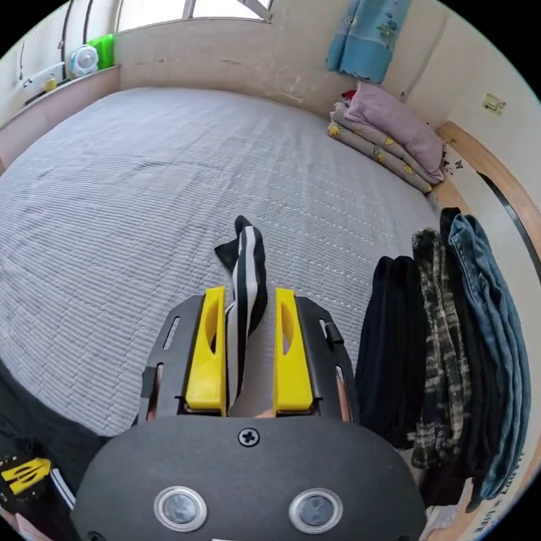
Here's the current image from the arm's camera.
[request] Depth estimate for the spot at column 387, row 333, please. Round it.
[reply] 26 cm
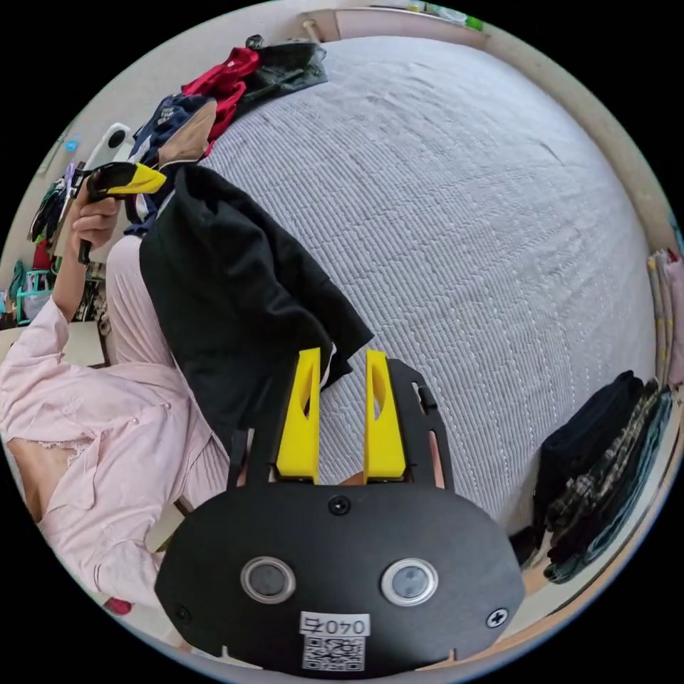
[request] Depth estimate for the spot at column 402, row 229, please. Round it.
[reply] 25 cm
